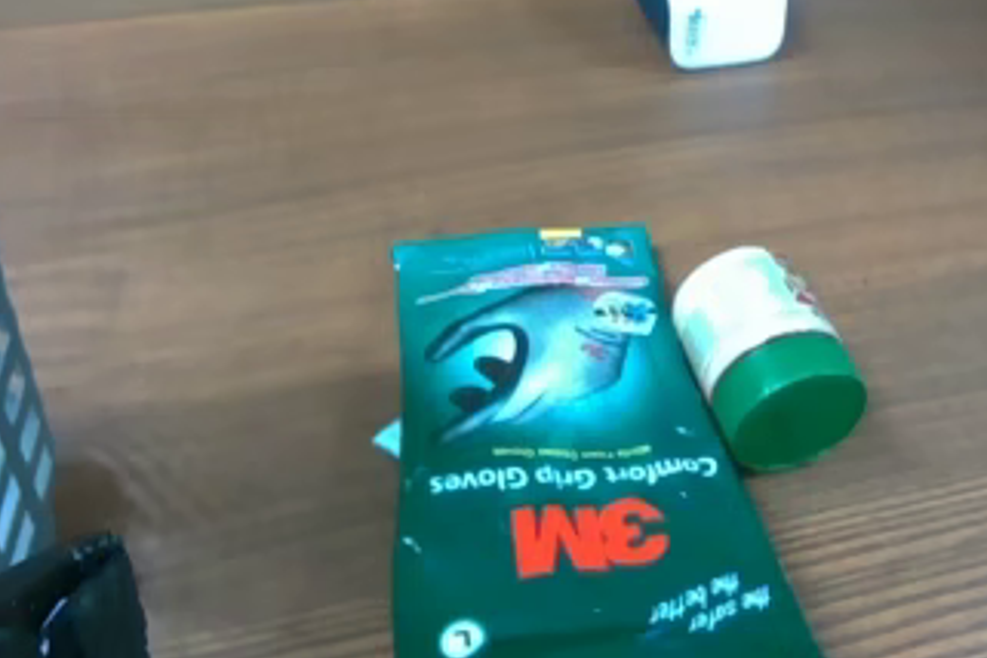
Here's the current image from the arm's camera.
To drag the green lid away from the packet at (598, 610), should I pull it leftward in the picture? no
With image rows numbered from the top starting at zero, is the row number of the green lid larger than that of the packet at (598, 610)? no
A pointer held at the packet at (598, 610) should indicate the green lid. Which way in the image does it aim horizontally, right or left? right
